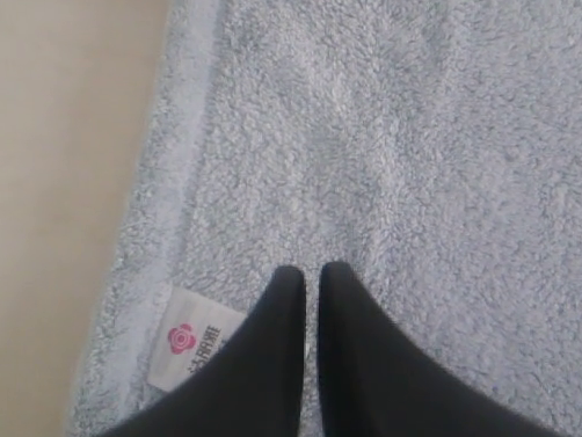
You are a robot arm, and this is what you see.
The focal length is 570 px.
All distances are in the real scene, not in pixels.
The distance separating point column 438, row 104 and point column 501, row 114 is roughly 2.4 cm.
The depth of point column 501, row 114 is 21.0 cm.
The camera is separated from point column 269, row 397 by 6.9 cm.
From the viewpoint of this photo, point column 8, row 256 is 19.3 cm away.
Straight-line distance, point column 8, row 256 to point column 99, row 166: 4.1 cm.
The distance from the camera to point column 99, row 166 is 20.0 cm.
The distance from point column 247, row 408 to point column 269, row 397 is 0.4 cm.
